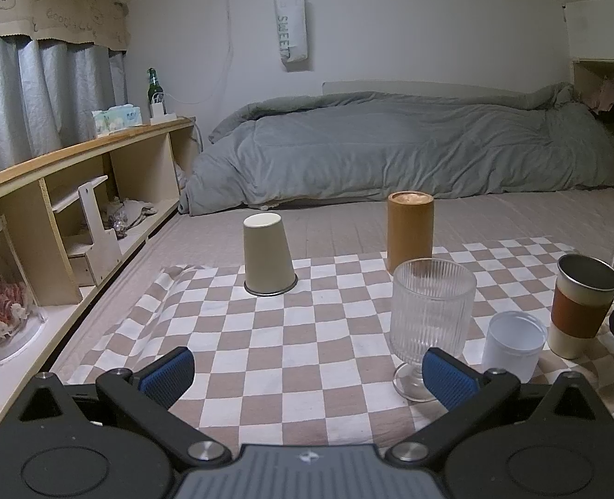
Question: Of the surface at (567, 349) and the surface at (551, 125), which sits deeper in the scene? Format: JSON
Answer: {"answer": "surface at (551, 125)"}

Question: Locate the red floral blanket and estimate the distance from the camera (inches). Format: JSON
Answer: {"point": null, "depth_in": null}

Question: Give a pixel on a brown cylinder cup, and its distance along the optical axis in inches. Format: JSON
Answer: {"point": [410, 237], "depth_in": 19.1}

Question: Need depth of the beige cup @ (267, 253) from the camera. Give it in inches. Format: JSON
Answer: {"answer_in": 19.5}

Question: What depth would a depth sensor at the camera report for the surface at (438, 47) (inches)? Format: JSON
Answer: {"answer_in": 51.4}

